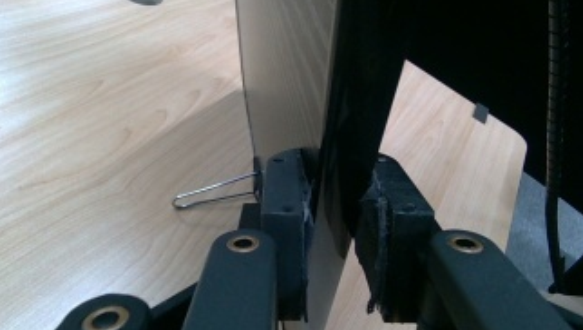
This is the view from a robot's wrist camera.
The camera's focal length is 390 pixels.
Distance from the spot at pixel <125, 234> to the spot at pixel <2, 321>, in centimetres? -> Straight line: 8.6 centimetres.
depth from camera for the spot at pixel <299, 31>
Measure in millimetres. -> 98 millimetres, roughly.
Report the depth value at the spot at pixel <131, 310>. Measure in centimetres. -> Roughly 6.1 centimetres.
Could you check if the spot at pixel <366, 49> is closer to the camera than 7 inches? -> yes
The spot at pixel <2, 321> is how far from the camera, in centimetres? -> Roughly 22.1 centimetres from the viewpoint.
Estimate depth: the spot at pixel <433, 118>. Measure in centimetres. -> It's roughly 52.7 centimetres from the lens.
